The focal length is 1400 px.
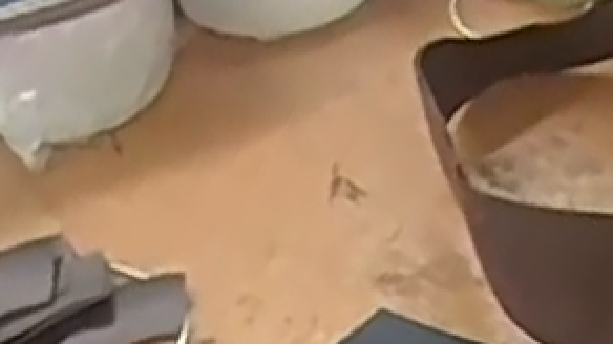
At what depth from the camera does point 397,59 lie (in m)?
0.59

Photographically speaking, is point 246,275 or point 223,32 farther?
point 223,32

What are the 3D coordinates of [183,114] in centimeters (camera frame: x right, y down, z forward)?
(-5.0, -2.4, 58.4)

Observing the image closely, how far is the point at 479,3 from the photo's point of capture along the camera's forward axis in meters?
0.61

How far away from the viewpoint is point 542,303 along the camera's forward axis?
434 millimetres

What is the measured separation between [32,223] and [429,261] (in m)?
0.15

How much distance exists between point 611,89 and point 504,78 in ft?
0.15

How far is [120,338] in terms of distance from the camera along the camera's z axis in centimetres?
48.8

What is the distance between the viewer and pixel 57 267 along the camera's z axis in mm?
505

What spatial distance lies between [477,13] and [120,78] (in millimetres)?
156

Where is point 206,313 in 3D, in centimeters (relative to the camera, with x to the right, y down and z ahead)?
(-3.4, 4.9, 48.6)

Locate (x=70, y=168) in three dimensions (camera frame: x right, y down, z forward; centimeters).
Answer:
(-9.3, -0.1, 56.2)

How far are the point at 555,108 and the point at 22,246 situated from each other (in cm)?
21.0

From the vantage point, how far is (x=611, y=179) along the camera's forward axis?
523 mm

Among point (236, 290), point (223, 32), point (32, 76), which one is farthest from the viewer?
point (223, 32)

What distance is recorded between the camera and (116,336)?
0.49 m

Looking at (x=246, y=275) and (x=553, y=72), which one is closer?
(x=246, y=275)

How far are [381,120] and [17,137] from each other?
14.7 cm

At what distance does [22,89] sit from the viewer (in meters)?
0.56

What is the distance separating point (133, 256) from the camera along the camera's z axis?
51.6 centimetres

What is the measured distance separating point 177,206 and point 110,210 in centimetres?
2.6

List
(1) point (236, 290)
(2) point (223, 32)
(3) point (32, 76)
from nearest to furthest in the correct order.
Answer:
(1) point (236, 290) < (3) point (32, 76) < (2) point (223, 32)
